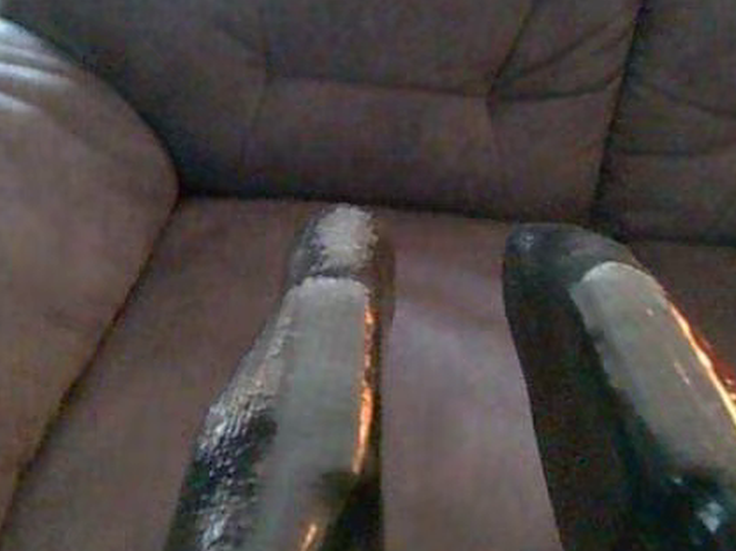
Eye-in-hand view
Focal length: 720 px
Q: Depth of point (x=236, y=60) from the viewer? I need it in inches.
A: ~25.4 inches
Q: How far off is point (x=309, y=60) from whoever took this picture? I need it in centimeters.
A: ~65.4 centimeters
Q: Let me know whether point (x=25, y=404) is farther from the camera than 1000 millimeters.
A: No
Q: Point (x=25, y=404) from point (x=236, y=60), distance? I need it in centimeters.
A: ~37.0 centimeters
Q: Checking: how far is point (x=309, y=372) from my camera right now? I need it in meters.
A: ~0.062 meters
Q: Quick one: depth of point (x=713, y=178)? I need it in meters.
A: ~0.746 meters
